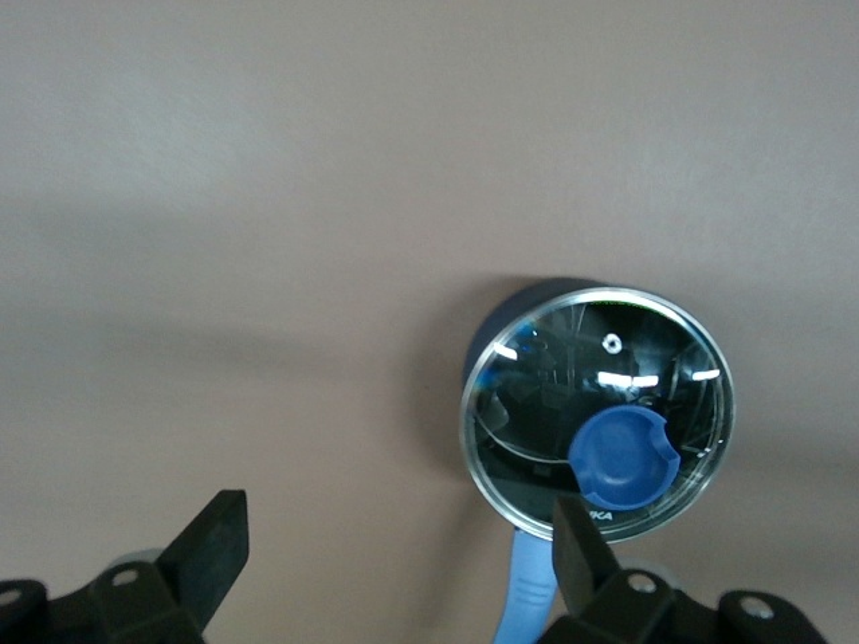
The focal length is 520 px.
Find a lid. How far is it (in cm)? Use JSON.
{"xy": [622, 425], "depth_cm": 28.1}
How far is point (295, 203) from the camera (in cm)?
38.0
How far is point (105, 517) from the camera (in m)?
0.432
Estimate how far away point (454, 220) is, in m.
0.383
